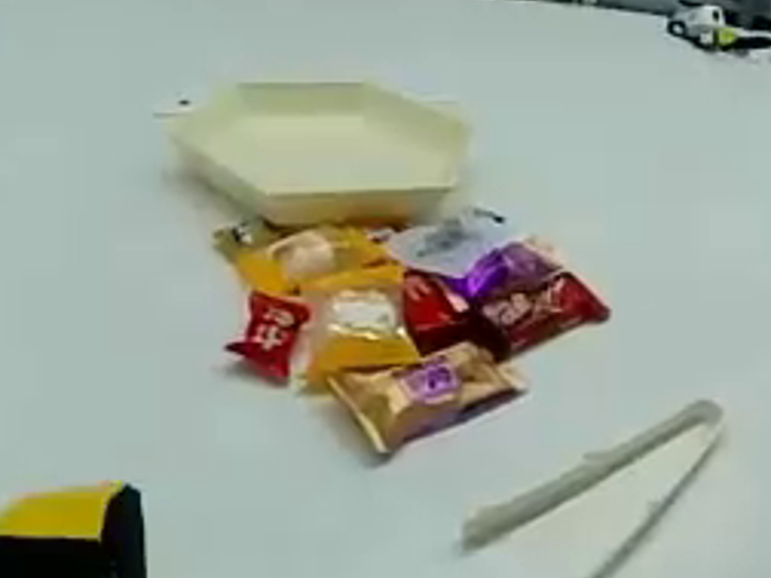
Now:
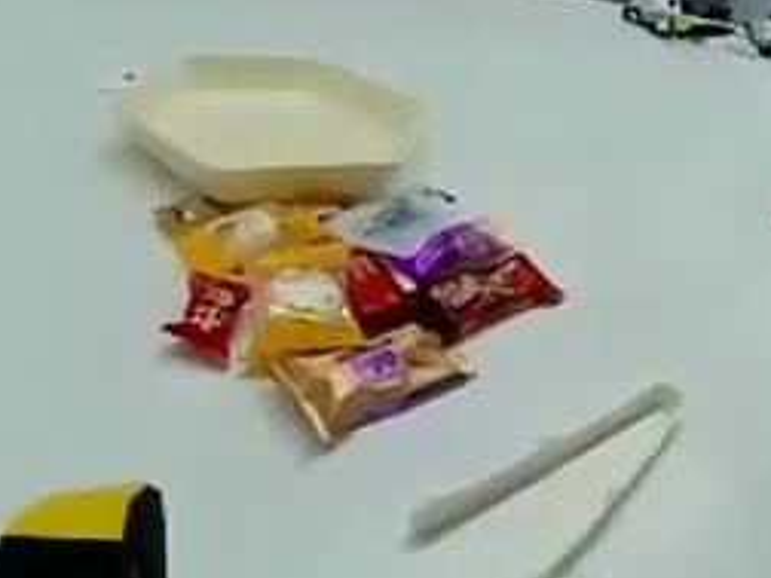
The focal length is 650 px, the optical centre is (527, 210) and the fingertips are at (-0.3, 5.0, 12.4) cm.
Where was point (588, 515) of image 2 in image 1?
[629, 524]
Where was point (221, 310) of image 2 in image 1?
[282, 329]
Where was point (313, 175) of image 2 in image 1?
[367, 199]
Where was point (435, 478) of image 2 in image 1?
[487, 488]
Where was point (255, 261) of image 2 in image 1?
[313, 283]
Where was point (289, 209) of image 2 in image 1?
[344, 232]
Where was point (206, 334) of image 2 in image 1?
[267, 353]
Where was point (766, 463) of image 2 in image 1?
out of view
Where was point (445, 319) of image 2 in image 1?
[497, 336]
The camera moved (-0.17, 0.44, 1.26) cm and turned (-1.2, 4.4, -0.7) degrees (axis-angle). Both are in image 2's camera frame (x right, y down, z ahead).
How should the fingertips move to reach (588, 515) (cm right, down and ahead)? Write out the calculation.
Same point in image 1: (629, 524)
Lens distortion: too large to triangulate
Depth by eye ≈ 22.6 cm
Right of the camera ≈ 2.3 cm
Down from the camera ≈ 11.6 cm
Offset = (right, down, depth) − fingertips = (2.3, 11.6, 22.6) − (-0.3, 5.0, 12.4) = (2.6, 6.6, 10.2) cm
Would the fingertips close on that exact spot? no
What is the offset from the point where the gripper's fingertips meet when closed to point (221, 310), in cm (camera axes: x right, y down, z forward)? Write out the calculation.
Same point in image 1: (282, 329)
Lens distortion: too large to triangulate
Depth by eye ≈ 25.5 cm
Right of the camera ≈ -13.1 cm
Down from the camera ≈ 4.3 cm
Offset = (right, down, depth) − fingertips = (-13.1, 4.3, 25.5) − (-0.3, 5.0, 12.4) = (-12.8, -0.7, 13.1) cm
Would the fingertips close on that exact spot? no
